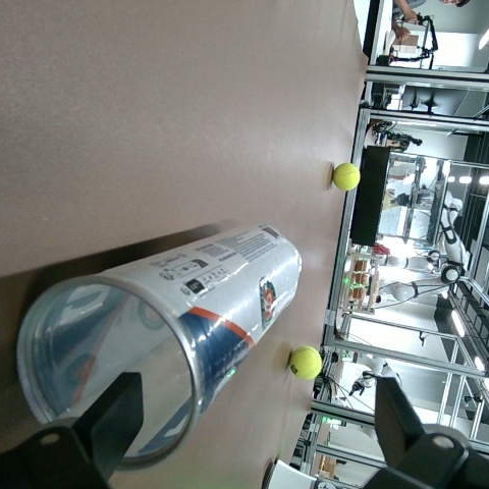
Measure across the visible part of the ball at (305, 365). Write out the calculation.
Real size ≈ 6.7 cm
Edges: (305, 345), (305, 379)
Size in pixels = 379 - 345 = 34 px
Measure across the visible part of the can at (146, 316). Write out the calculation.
Real size ≈ 7.0 cm
Edges: (92, 275), (228, 379)
Size in pixels = √((228 - 92)² + (379 - 275)²) = 171 px
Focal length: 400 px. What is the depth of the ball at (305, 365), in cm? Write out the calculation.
Depth = focal length × real size / size in pixels = 400 × 6.7 / 34 = 78.8 cm
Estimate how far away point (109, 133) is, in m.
0.178
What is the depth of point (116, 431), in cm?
12.9
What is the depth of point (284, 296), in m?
0.269
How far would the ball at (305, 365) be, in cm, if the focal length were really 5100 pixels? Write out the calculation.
Depth = focal length × real size / size in pixels = 5100 × 6.7 / 34 = 1005.0 cm
